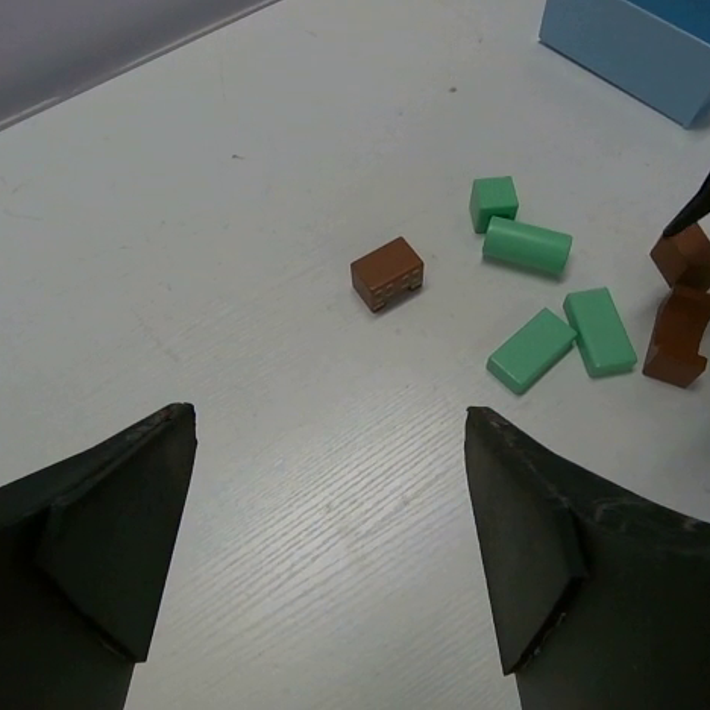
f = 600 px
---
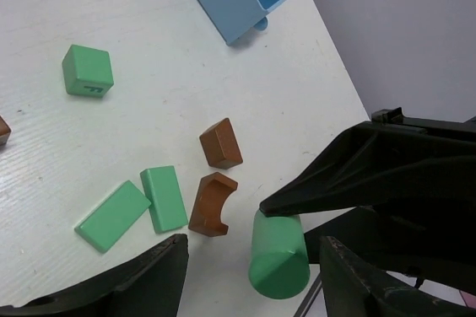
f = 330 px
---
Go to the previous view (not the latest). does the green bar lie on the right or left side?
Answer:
right
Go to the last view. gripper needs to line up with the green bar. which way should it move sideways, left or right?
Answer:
left
